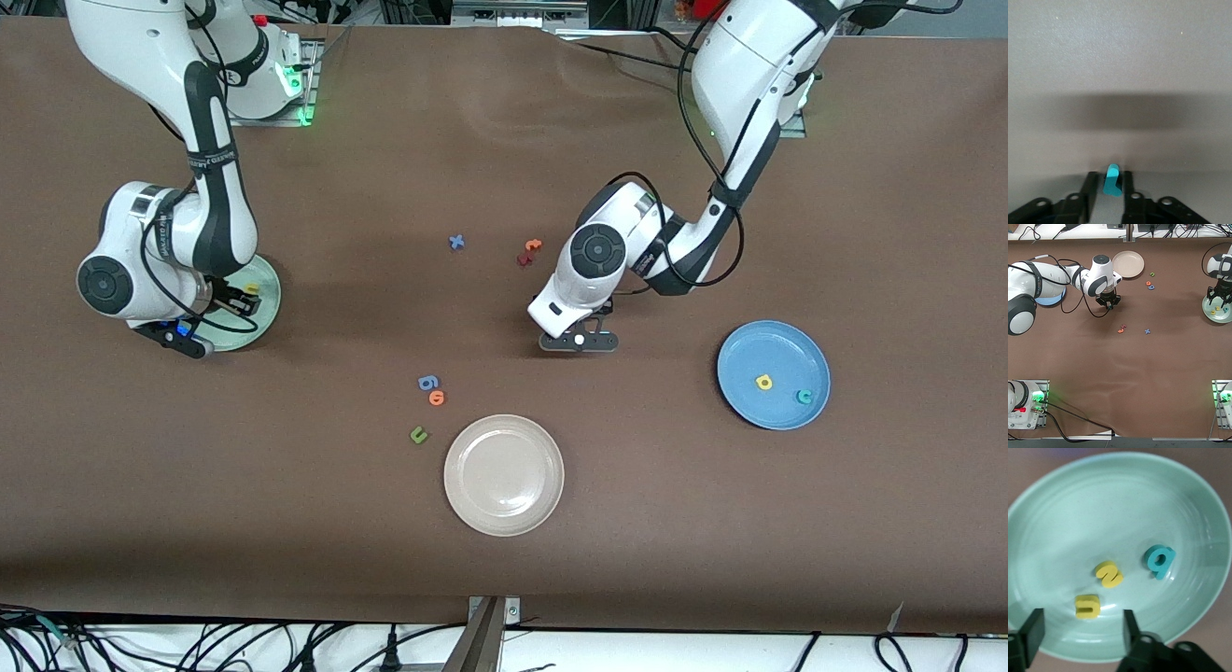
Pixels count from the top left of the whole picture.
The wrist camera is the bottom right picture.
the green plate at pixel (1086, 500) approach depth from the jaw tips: 0.5 centimetres
